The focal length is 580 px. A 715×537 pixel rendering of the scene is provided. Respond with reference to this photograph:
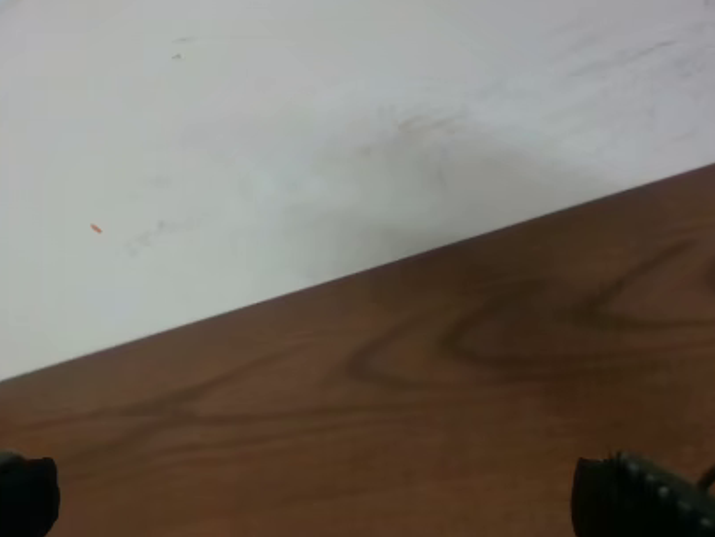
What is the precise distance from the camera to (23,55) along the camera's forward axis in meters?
0.358

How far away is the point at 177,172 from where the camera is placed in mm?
448

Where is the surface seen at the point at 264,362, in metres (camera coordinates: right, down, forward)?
(-0.092, 0.092, 0.555)

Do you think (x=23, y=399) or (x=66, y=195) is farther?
(x=23, y=399)

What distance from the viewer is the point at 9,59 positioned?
35.9 centimetres

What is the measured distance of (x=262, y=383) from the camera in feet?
1.777

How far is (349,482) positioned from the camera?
1.508 ft

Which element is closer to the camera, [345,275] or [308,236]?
[308,236]

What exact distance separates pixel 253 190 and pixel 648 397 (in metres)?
0.335

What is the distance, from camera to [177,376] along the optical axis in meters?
0.586

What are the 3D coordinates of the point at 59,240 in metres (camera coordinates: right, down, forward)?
(-0.267, -0.025, 0.497)

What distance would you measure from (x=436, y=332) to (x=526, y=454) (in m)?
0.127

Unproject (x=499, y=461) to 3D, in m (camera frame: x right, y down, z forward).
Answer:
(0.104, 0.143, 0.428)

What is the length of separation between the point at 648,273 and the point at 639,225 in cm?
4.7

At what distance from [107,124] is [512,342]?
355 mm

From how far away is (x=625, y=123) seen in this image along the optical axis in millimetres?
454

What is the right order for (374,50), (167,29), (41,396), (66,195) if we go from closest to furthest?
(167,29) < (374,50) < (66,195) < (41,396)

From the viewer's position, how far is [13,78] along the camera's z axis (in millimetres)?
370

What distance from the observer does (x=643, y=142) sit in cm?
47.3

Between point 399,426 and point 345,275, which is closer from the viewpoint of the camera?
point 399,426

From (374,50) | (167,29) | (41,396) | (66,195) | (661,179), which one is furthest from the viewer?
(41,396)

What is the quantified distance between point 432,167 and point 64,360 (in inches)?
19.37

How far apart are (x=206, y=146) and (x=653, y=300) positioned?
36.1 cm
